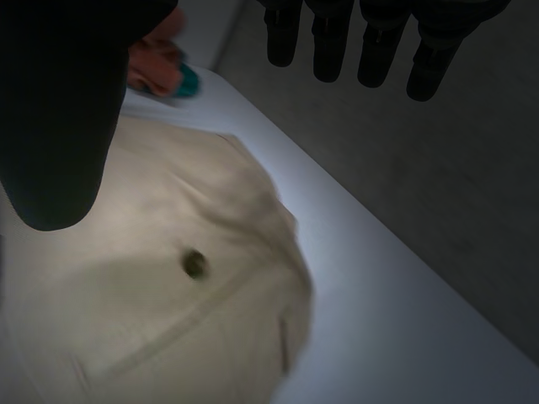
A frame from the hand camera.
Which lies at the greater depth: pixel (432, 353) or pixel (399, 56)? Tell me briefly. Pixel (399, 56), I'd say.
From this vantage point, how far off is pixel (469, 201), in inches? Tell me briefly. Close to 23.0 inches.
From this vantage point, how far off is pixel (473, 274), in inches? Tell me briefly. About 23.4 inches from the camera.
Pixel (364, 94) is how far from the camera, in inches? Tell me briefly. Roughly 27.2 inches from the viewpoint.
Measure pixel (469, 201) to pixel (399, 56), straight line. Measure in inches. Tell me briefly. Around 11.9 inches.
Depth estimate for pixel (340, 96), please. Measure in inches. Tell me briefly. Approximately 28.6 inches.
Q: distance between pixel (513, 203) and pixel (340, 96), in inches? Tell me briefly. Around 15.2 inches, point to point.
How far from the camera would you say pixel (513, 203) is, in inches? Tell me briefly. Approximately 21.4 inches.
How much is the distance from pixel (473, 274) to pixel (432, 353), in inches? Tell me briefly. Around 9.2 inches, point to point.
